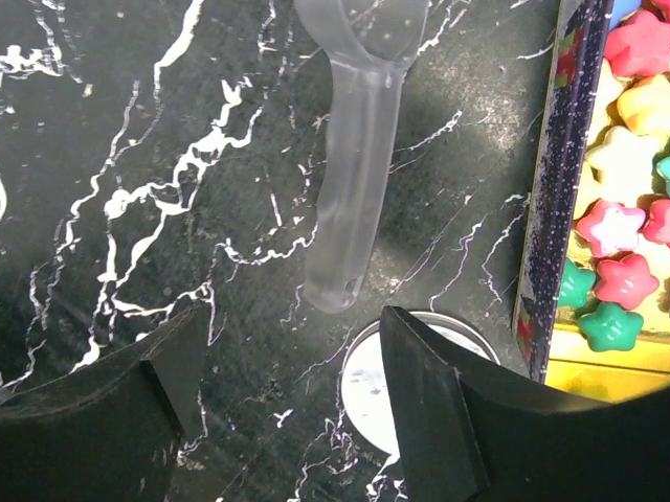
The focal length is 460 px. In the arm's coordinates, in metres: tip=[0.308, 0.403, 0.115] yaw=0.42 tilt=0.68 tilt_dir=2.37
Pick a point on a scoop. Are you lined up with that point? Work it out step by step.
Scoop: pixel (364, 30)
Spot straight below the gripper: (344, 250)
Offset right in the image ≈ 0.007 m
Offset up in the image ≈ 0.103 m
Image right, in the arm's axes = (cos(yaw), sin(yaw)) = (cos(0.42), sin(0.42)) = (0.913, 0.408)
Image up, in the arm's axes = (-sin(yaw), cos(yaw)) = (-0.408, 0.913)
Move = offset right × image right + offset up × image up = 0.007 × (0.913, 0.408) + 0.103 × (-0.408, 0.913) = (-0.036, 0.097) m
Target = tip + move = (0.308, 0.403) + (-0.036, 0.097) = (0.272, 0.500) m
Length of the move = √((-0.036)² + 0.097²) = 0.103 m
Lined up (within 0.02 m)? 0.103 ≥ 0.02, so no
